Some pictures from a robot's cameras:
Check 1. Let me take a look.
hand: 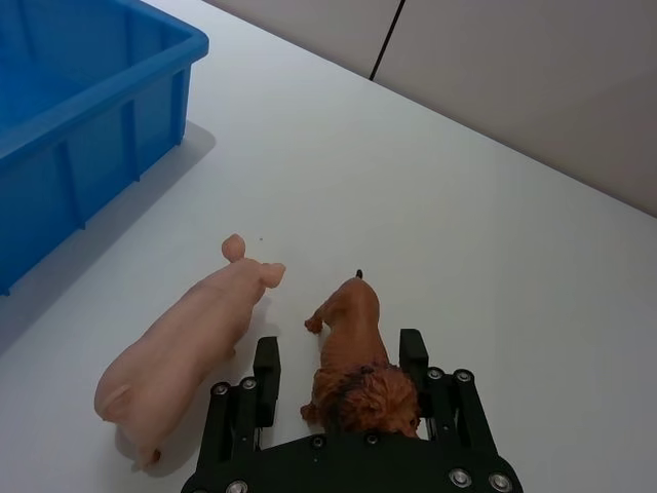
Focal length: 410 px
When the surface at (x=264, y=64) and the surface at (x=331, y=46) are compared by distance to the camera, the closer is the surface at (x=264, y=64).
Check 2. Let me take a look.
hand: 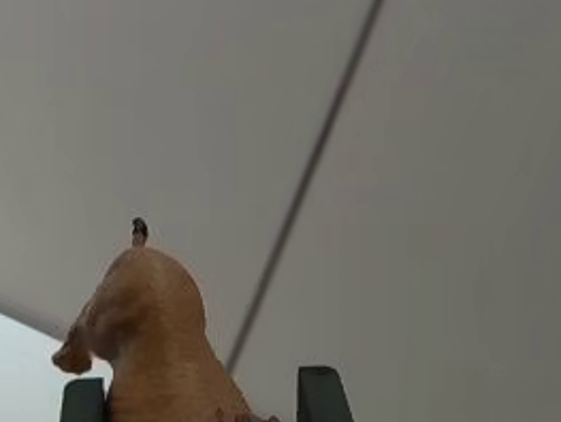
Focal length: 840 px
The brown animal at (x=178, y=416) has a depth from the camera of 5.8 inches.
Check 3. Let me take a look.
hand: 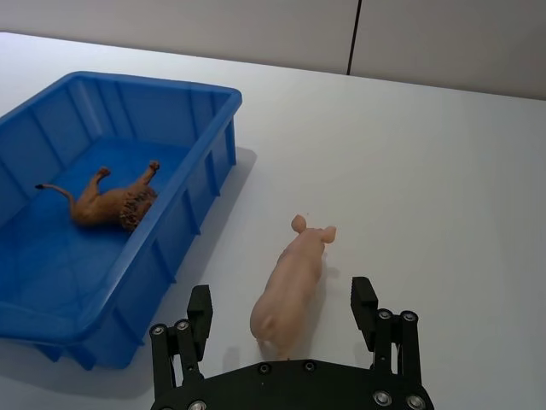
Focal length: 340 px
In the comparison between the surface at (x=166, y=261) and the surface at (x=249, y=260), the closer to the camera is the surface at (x=166, y=261).
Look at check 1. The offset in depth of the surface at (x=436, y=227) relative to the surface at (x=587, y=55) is -3.2 inches.
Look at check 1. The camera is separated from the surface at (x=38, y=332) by 6.8 inches.
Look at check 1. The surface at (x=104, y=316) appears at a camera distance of 7.3 inches.
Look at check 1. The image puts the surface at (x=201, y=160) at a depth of 10.8 inches.
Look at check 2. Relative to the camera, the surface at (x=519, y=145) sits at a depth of 19.1 inches.
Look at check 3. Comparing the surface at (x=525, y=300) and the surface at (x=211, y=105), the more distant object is the surface at (x=211, y=105).
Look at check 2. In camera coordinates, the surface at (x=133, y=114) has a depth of 20.4 inches.
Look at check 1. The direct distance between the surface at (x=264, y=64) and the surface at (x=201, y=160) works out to 6.5 inches.
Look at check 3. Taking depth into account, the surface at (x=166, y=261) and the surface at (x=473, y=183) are 11.3 inches apart.
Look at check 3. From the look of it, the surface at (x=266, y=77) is 18.8 inches from the camera.
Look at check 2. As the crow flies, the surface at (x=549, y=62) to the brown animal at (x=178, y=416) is 14.9 inches.
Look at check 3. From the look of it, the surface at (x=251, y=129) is 15.4 inches from the camera.
